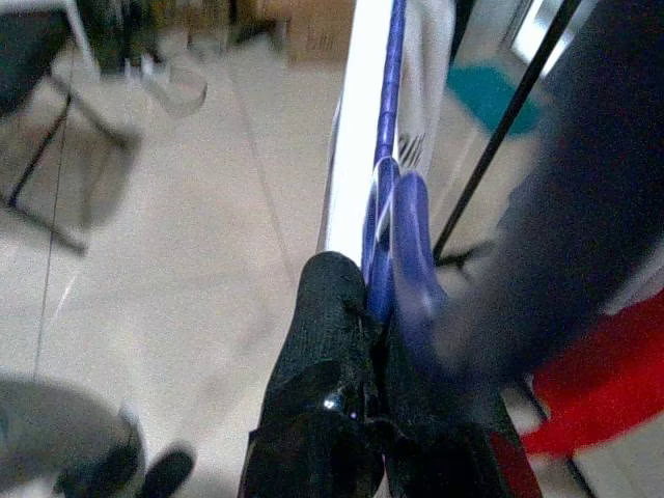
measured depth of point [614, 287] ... 6.0 cm
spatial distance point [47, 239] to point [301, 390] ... 119.6 cm
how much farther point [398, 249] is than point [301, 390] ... 2.2 cm
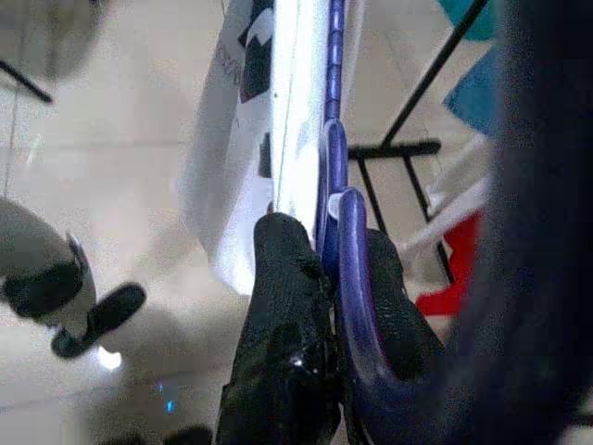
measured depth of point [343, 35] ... 12.5 cm
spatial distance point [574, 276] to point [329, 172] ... 6.3 cm
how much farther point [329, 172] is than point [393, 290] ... 3.2 cm
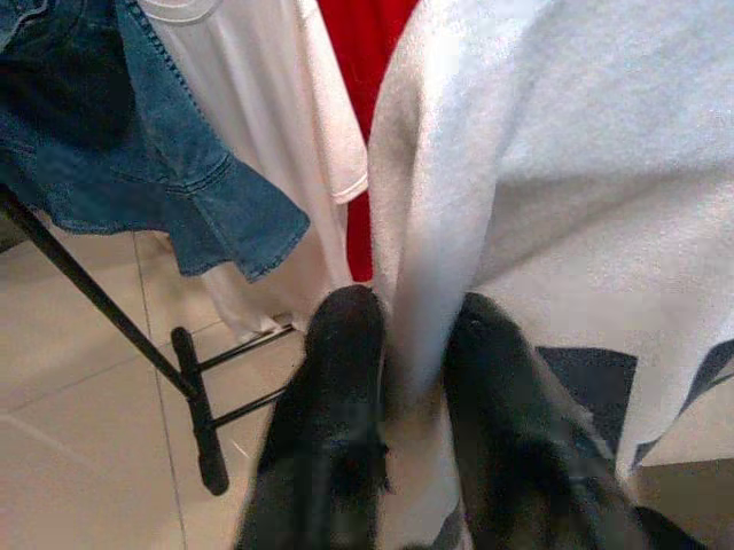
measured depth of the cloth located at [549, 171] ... 7.9 cm
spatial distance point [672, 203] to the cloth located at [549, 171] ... 3.0 cm
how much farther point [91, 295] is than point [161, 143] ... 26.9 cm
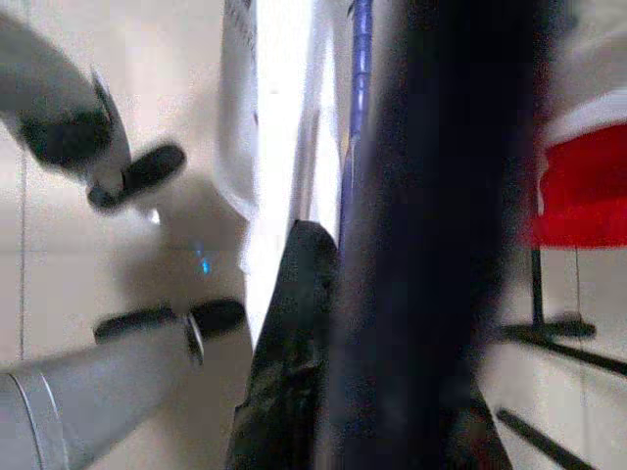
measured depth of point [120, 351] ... 31.3 cm
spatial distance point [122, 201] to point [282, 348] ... 72.3 cm
